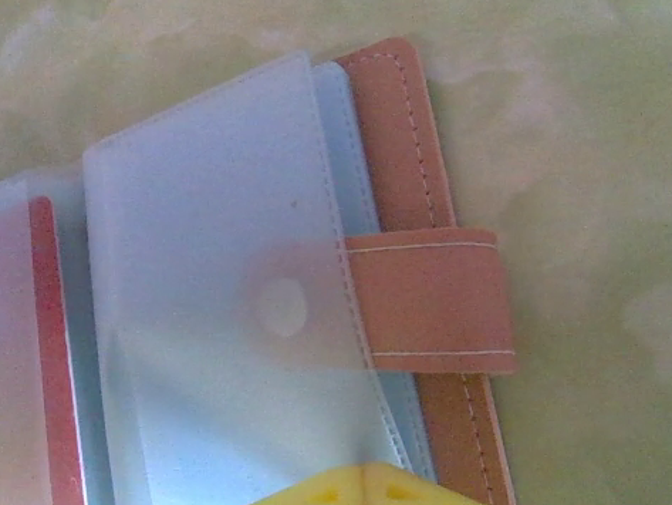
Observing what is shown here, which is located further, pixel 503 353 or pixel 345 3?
pixel 345 3

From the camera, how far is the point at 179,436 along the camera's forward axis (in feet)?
0.321

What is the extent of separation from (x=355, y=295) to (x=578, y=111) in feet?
0.161

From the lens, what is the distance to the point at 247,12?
0.121 metres

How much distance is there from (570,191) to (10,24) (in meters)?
0.147

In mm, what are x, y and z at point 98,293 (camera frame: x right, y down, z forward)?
(-47, 8, 110)

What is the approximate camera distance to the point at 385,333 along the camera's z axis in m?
0.084

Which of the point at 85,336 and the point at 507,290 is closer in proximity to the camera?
the point at 507,290

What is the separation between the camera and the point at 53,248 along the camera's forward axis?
4.68 inches

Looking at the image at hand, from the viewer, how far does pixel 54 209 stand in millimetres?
120

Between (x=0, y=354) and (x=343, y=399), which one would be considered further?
(x=0, y=354)

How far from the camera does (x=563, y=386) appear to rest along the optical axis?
3.47 inches

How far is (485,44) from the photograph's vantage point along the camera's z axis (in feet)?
0.329

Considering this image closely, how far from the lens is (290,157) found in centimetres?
9.2

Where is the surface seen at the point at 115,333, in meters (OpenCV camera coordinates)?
(-0.042, 0.015, 0.106)

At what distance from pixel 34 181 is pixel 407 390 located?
0.093m

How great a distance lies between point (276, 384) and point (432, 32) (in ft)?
0.230

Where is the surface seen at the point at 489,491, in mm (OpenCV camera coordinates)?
(25, 39, 88)

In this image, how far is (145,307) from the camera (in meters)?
0.103

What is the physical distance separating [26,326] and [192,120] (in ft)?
0.193

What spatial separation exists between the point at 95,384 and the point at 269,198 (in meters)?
0.055
